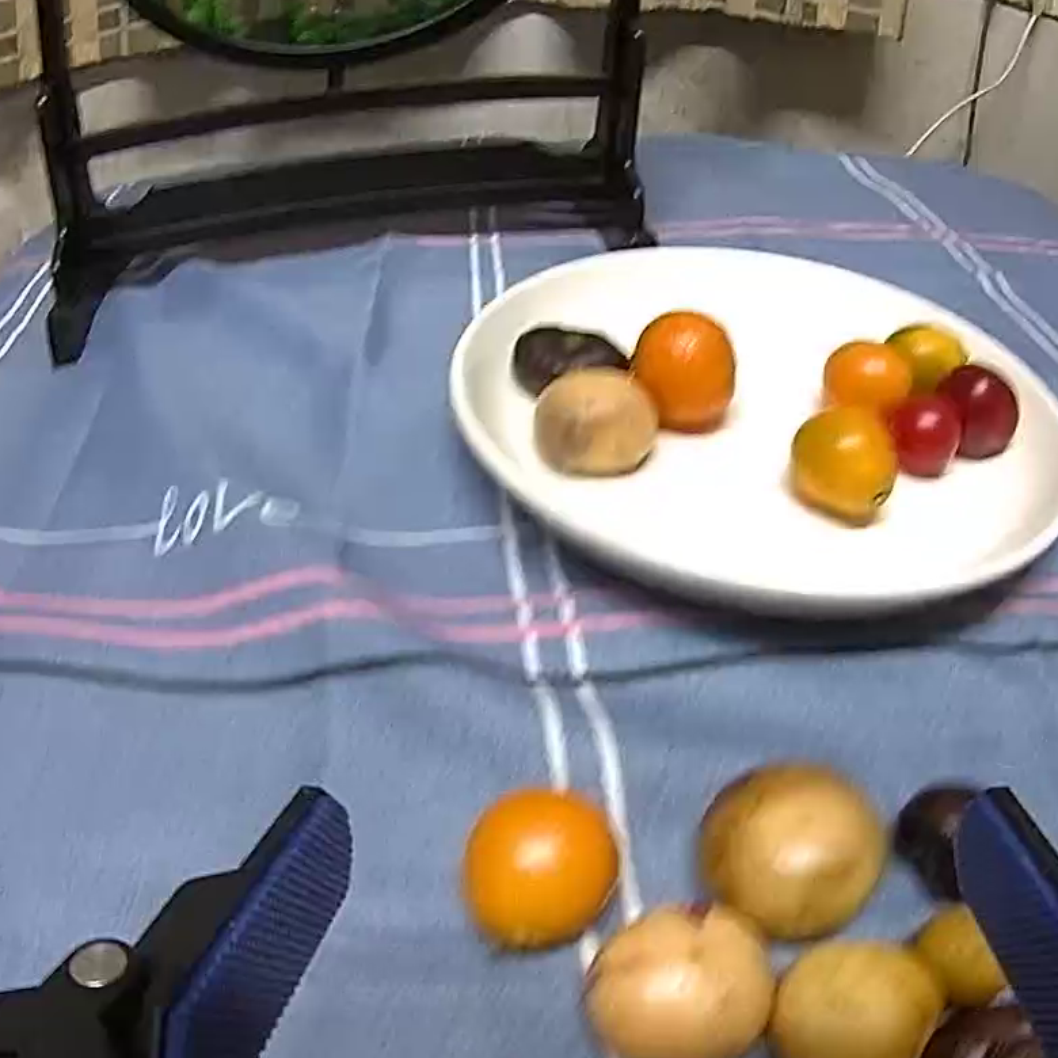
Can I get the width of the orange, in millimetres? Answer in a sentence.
Edge to edge, the orange spans 36 millimetres.
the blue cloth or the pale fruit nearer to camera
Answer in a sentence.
In the comparison between the blue cloth and the pale fruit, the closer to the camera is the pale fruit.
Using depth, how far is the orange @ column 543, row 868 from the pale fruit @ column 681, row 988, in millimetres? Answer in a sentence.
A string stretched from the orange to the pale fruit would measure 40 millimetres.
